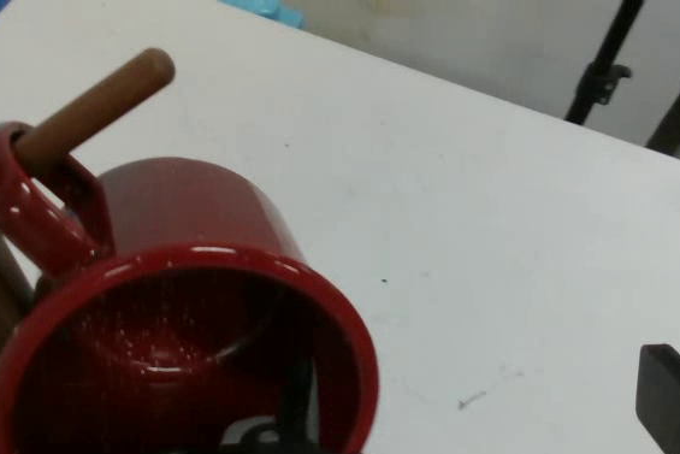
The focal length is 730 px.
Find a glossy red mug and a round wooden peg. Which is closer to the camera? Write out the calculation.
Glossy red mug: pixel (183, 351), depth ≈ 26.5 cm
Round wooden peg: pixel (93, 106), depth ≈ 17.6 cm
Depths: 17.6 < 26.5
Answer: round wooden peg
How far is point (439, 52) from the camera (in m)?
1.095
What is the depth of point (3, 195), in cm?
17.6
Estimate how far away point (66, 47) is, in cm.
57.2
